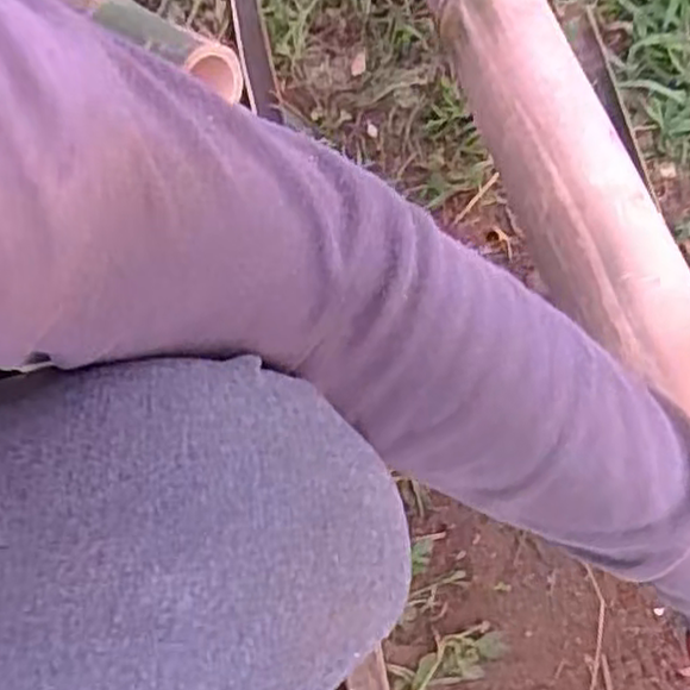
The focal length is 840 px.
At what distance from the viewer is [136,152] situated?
0.217 m

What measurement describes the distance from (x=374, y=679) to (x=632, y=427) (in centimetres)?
32.9

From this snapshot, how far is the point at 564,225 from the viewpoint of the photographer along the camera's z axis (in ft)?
1.766

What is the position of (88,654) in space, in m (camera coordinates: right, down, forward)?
(-0.064, 0.078, 0.210)

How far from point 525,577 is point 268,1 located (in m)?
0.647

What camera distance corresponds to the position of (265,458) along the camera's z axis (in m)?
0.224

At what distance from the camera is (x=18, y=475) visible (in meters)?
0.225

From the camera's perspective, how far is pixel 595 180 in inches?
21.20

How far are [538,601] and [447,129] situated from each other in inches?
18.02

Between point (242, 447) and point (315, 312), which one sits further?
point (315, 312)

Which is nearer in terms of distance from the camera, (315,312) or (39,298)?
(39,298)

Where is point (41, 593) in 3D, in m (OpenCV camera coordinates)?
(-0.076, 0.063, 0.213)

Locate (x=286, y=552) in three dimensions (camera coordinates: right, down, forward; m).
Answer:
(-0.015, 0.054, 0.213)

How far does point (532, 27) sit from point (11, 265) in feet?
1.767

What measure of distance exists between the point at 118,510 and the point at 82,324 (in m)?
0.049

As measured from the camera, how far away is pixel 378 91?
88.3 cm

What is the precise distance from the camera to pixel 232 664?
20.8 cm

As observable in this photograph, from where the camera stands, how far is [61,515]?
215mm

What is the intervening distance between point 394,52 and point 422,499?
0.491 meters

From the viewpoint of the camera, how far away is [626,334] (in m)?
0.481
